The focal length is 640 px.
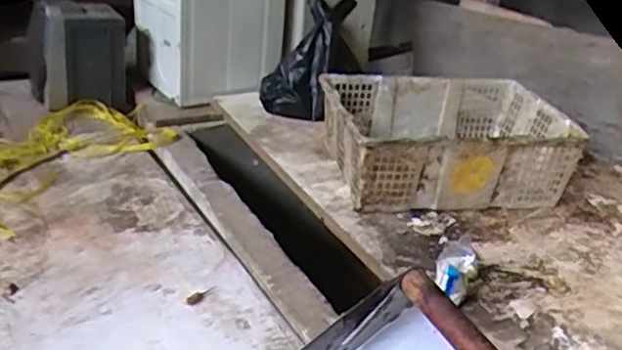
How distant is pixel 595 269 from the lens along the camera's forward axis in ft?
3.663

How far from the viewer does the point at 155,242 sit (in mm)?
1126

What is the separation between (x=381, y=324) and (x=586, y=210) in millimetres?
944

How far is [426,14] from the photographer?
207.7 centimetres

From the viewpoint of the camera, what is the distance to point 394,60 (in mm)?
2319

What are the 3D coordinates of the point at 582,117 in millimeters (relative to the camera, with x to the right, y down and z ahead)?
(692, -146, 1641)

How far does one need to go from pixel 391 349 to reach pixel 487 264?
0.634 m

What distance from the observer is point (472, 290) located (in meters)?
1.017

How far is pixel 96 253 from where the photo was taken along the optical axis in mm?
1052

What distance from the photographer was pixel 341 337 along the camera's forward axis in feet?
1.653

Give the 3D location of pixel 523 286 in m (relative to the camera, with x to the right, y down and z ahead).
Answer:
(0.346, 0.182, 1.047)

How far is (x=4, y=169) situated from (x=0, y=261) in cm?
36.1

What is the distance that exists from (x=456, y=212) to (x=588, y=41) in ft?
2.241

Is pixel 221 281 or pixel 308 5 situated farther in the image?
pixel 308 5

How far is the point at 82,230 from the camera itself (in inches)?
43.77

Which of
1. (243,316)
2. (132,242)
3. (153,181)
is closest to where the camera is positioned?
(243,316)

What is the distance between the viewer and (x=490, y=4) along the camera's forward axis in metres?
1.971

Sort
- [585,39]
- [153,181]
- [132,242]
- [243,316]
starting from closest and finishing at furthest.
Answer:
1. [243,316]
2. [132,242]
3. [153,181]
4. [585,39]

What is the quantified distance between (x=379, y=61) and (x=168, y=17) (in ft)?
2.849

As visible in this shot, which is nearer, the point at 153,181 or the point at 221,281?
the point at 221,281

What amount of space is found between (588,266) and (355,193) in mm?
430

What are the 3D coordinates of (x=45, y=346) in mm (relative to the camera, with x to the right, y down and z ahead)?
(-354, 229, 858)

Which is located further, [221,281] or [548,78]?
[548,78]
